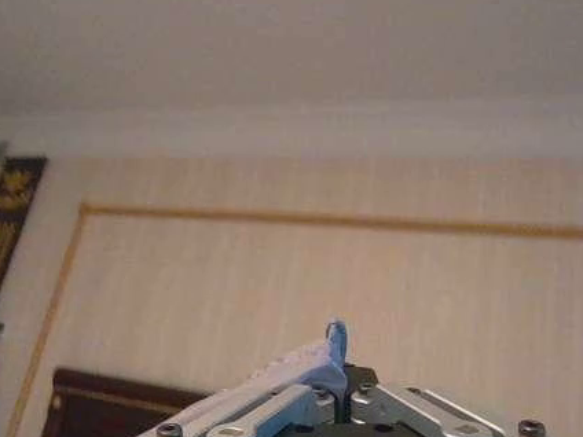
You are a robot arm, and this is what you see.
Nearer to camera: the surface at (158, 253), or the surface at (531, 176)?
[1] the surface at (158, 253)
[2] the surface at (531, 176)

[2]

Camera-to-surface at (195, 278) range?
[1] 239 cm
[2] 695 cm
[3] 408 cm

[1]

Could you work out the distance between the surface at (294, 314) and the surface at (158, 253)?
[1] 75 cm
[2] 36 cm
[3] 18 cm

[1]

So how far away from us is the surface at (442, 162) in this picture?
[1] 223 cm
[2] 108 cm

[1]

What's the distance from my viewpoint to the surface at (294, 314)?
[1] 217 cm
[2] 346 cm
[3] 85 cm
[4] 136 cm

[1]

